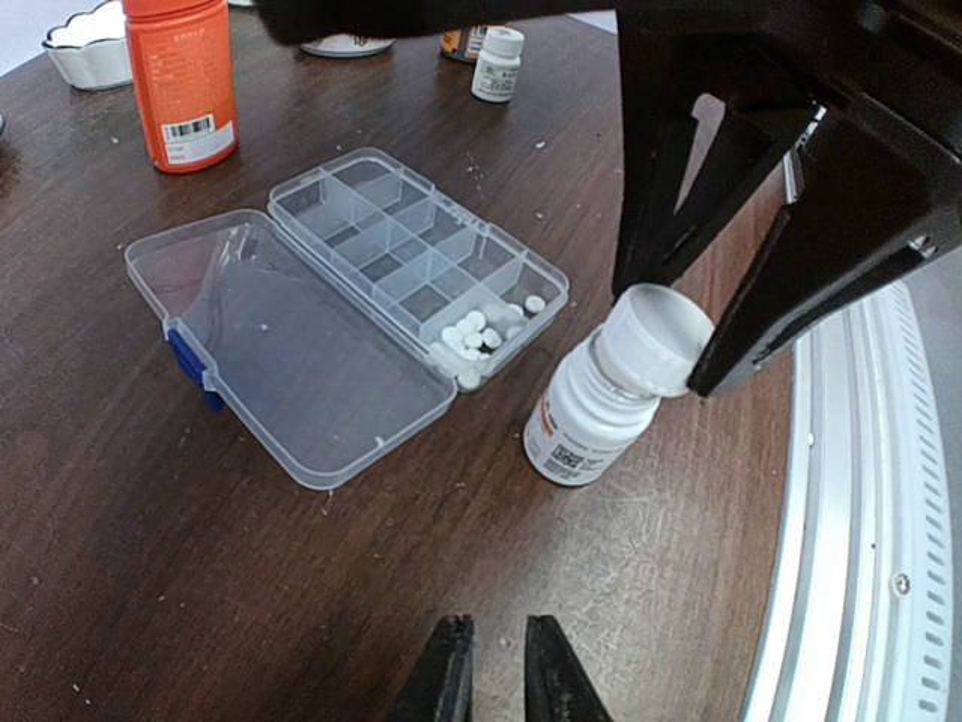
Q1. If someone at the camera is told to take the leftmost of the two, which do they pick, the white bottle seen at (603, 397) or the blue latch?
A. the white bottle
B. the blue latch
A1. B.

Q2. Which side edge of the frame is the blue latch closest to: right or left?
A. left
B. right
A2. A.

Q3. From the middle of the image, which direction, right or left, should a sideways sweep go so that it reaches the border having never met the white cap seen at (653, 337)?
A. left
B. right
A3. A.

